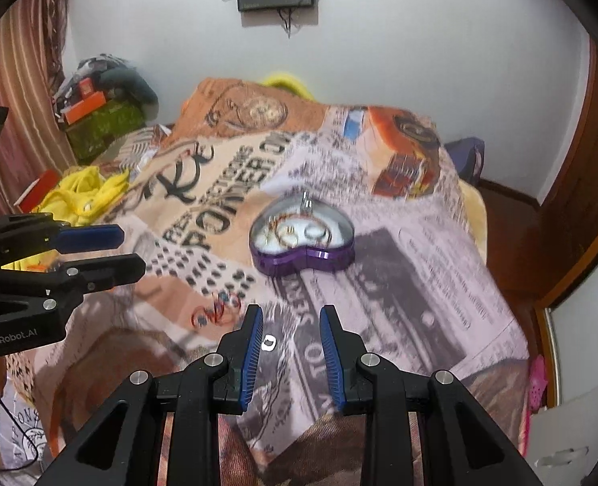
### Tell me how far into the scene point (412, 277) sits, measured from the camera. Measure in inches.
8.8 in

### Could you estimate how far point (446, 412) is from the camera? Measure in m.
0.049 m

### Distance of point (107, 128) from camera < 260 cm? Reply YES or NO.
YES

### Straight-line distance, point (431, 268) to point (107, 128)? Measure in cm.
173.6 cm

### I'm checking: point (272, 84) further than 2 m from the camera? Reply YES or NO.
NO

